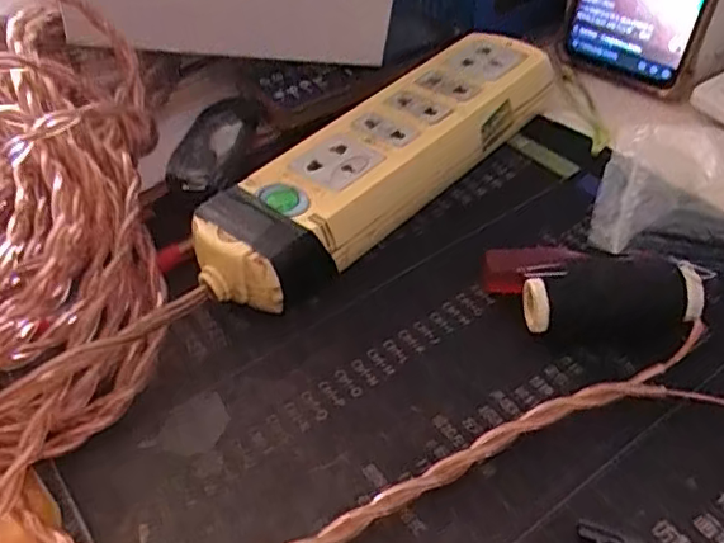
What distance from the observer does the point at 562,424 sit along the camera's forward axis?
24.8 centimetres

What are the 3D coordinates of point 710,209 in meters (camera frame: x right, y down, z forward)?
(0.145, -0.026, 0.297)

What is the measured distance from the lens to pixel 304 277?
0.987ft

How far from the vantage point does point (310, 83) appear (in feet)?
1.285

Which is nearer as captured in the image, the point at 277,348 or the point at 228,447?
the point at 228,447

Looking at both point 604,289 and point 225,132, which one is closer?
point 604,289

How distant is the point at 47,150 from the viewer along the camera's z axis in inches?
12.09

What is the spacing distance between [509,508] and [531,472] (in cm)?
1.5

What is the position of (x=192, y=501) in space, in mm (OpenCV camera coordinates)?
(-58, 79, 245)

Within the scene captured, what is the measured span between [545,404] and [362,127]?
159mm

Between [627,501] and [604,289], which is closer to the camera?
[627,501]

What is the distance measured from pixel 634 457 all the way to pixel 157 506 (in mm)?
162

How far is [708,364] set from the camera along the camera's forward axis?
26.4 centimetres

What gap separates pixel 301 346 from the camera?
0.941 feet

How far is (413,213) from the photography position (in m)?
0.337

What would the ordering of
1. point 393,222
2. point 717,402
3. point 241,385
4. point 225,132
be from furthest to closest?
point 225,132 → point 393,222 → point 241,385 → point 717,402

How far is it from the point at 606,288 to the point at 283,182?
14.2 cm

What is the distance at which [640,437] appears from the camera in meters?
0.246

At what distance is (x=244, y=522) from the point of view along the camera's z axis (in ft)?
0.777

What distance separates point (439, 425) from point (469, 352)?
35 mm

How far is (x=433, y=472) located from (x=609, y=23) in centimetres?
28.9

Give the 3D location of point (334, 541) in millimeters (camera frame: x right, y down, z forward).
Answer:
(-9, 85, 224)

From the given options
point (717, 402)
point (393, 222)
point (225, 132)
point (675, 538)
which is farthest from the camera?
point (225, 132)
